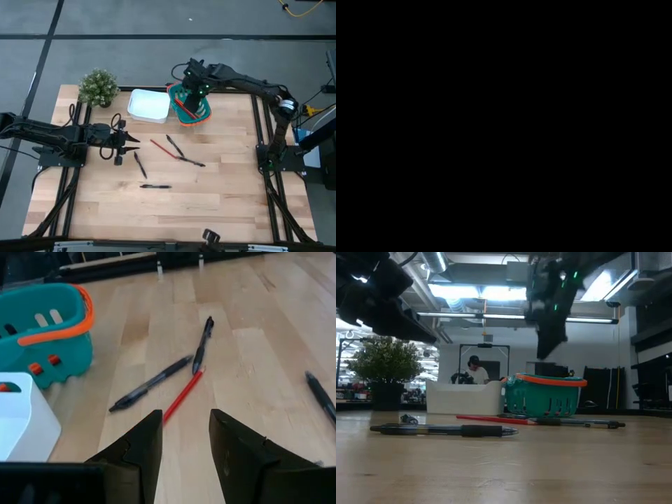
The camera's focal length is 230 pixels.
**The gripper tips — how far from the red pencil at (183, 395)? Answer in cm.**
18.3 cm

